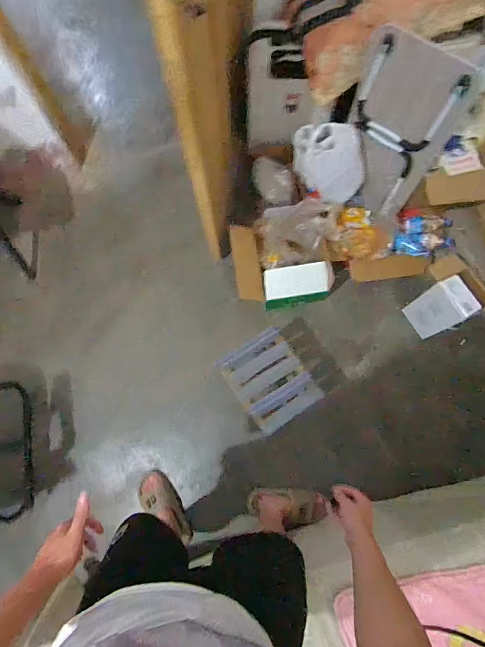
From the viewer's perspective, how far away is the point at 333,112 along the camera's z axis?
52.44 inches

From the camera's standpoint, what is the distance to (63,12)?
6.046 feet

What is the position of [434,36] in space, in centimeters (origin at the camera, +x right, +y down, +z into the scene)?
(59.6, -89.1, 114.0)

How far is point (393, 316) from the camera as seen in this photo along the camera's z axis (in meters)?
1.533

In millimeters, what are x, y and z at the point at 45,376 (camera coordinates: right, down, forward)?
(-828, 225, 1547)

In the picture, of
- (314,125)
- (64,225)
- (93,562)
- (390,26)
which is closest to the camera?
(93,562)

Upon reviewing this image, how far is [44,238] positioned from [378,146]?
1.493 meters

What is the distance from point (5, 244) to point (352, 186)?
1.505 metres

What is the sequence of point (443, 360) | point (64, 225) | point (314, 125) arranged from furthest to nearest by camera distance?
point (64, 225), point (443, 360), point (314, 125)

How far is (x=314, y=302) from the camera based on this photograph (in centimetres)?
154.1

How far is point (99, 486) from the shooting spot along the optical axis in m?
1.430

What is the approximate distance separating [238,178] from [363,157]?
1.632ft

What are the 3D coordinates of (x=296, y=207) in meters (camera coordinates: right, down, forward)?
(0.208, -0.448, 1.417)

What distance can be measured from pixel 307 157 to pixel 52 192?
3.823 feet

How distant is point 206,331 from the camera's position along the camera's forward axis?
63.79 inches

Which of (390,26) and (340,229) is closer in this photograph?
(390,26)

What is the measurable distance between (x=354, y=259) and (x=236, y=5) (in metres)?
0.956

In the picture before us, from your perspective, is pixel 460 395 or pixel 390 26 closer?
pixel 390 26

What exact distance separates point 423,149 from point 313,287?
0.615m

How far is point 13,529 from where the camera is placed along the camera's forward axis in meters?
1.363

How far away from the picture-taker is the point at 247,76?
4.371 ft

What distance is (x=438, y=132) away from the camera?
1206 millimetres

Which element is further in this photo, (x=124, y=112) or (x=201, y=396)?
(x=124, y=112)
